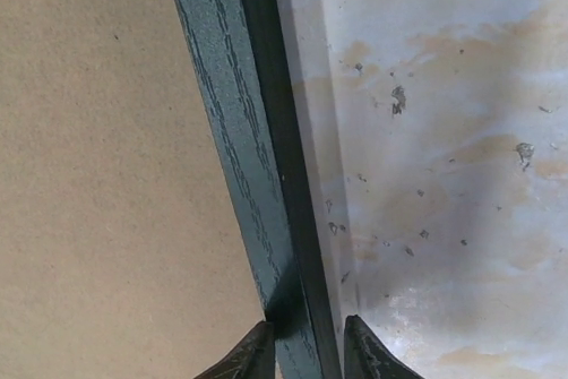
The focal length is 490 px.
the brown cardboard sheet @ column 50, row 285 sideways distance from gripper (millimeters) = left: 103
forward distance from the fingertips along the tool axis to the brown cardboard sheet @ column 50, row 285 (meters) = 0.04
